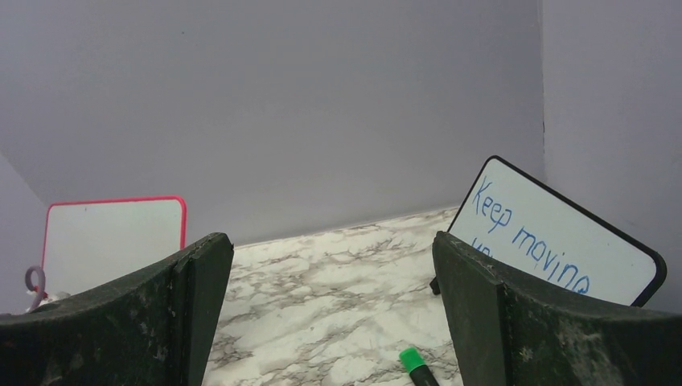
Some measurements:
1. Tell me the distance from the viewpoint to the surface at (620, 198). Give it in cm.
51.0
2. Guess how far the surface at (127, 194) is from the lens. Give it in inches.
33.3
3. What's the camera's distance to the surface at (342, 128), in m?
0.729
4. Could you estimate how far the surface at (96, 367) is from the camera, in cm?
7.0
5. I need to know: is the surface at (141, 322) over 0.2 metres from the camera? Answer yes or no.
No
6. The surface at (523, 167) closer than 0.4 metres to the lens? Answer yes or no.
No
